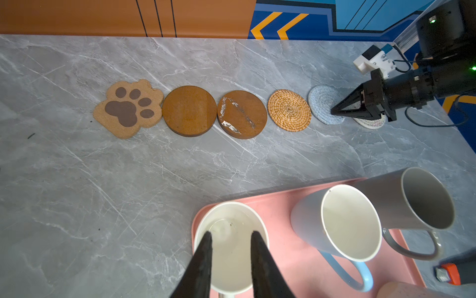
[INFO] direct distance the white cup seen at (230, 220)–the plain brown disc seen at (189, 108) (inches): 8.5
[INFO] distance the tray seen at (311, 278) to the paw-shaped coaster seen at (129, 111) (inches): 16.6
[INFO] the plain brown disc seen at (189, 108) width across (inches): 4.2
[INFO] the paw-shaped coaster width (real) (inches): 4.6
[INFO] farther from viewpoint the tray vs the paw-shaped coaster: paw-shaped coaster
